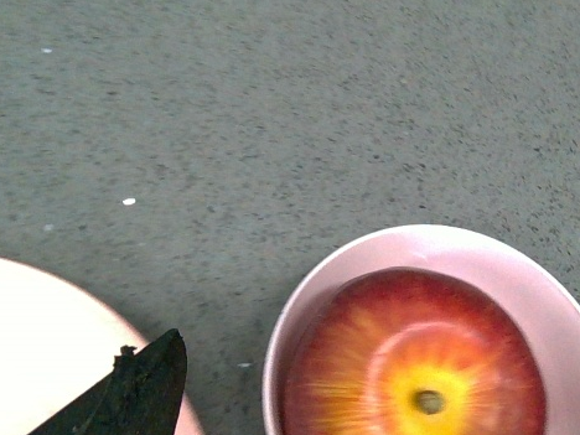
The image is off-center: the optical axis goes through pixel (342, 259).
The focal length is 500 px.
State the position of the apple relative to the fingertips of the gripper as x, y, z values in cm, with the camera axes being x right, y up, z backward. 0.8, -1.9, -2.5
